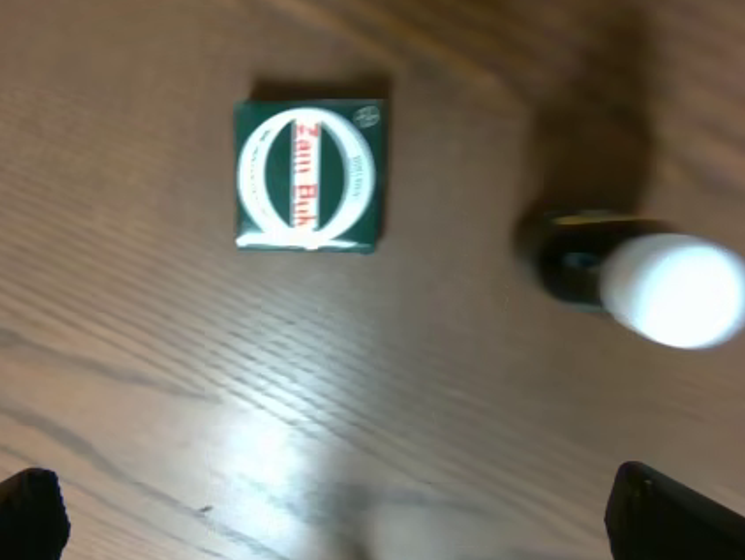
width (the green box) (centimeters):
6.2
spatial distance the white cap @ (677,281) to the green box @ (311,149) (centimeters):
14.4
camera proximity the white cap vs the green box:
white cap
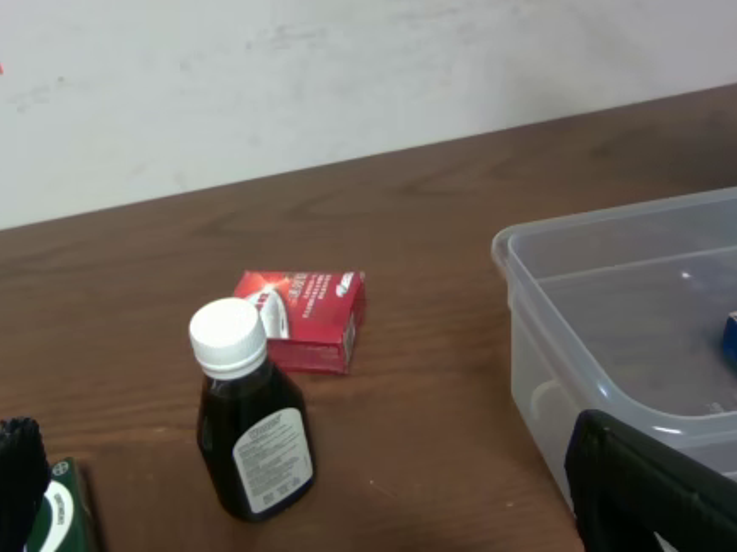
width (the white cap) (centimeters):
2.9
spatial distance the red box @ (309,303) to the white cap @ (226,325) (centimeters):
13.4
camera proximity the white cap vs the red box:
white cap
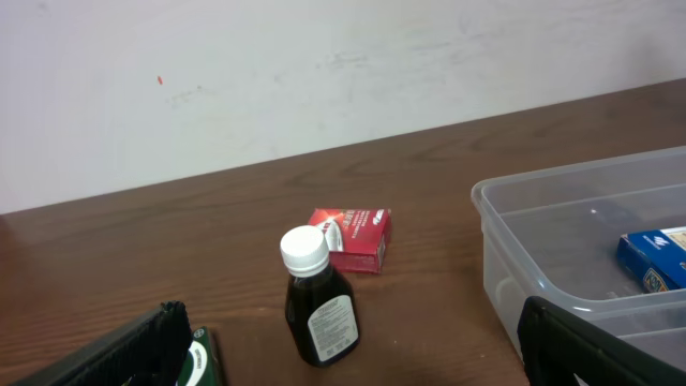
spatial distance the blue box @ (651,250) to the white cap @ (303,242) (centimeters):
26.8
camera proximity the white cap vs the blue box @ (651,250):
white cap
